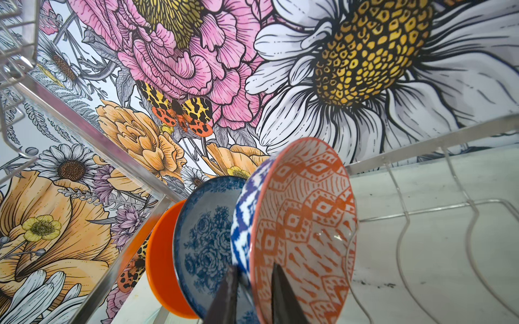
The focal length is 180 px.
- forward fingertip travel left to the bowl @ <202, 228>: 0.078 m
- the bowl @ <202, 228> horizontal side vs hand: Left
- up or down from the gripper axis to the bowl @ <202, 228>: Down
